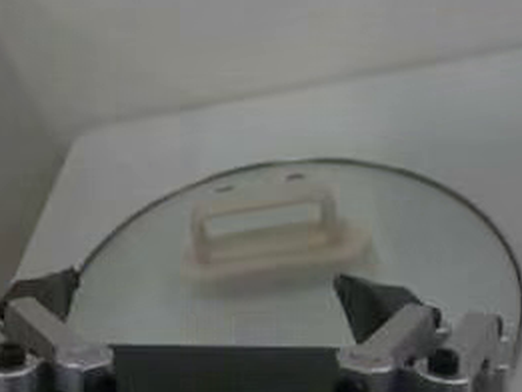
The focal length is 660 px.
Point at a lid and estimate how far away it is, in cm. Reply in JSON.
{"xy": [213, 273], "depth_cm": 38.6}
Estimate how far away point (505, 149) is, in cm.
47.8
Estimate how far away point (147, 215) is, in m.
0.498
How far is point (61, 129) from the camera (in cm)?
68.5
